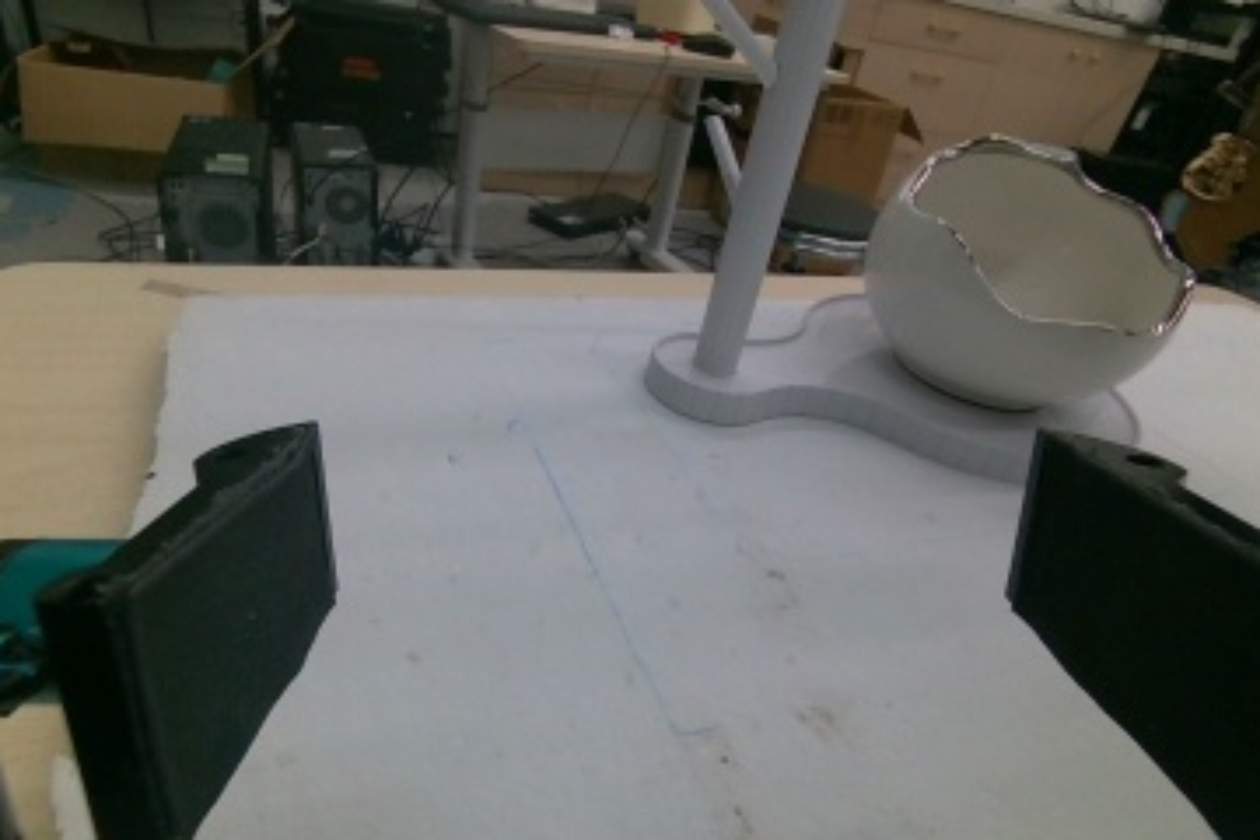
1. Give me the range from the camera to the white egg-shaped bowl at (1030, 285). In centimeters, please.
39.4
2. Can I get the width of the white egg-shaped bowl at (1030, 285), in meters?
0.122
